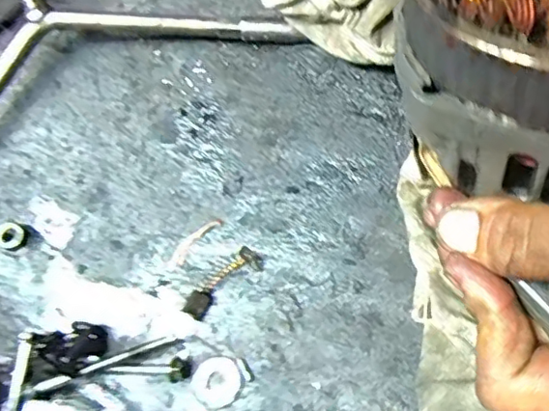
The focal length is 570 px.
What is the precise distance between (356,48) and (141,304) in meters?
0.156

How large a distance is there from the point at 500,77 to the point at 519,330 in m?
0.077

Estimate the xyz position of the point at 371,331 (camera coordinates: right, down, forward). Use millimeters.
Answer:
(44, 57, 251)

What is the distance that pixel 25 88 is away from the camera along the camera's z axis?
329mm

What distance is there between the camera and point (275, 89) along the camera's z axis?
0.993 feet

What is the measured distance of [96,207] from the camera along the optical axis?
0.304 metres

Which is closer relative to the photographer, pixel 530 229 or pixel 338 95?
pixel 530 229

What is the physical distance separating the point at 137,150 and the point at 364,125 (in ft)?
0.374

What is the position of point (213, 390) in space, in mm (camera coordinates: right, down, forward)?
(-25, 81, 259)

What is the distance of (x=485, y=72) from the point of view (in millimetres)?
154

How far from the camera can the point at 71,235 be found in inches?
11.95

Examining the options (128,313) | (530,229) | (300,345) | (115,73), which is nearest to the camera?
(530,229)

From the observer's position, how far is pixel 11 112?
0.328 m

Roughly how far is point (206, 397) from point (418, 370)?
0.092 metres

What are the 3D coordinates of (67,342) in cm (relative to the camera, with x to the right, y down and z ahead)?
(-8.8, 6.1, 27.8)

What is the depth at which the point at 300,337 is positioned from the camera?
0.257 m

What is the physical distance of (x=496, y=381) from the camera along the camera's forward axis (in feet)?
0.517

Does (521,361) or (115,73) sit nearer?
(521,361)

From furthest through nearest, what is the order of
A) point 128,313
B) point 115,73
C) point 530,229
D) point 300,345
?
point 115,73, point 128,313, point 300,345, point 530,229

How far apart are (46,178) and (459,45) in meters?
0.229

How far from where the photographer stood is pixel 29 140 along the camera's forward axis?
12.77 inches

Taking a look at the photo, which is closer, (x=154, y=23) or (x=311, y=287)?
(x=311, y=287)

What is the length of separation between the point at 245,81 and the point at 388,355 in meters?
0.158
